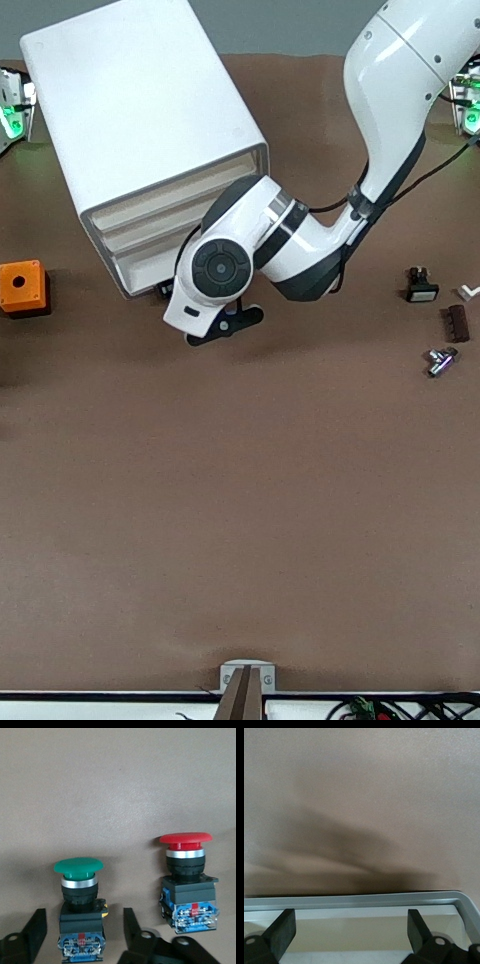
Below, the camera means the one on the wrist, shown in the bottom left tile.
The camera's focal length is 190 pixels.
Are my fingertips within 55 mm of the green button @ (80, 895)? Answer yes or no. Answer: yes
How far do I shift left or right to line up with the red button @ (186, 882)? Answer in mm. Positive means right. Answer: +80
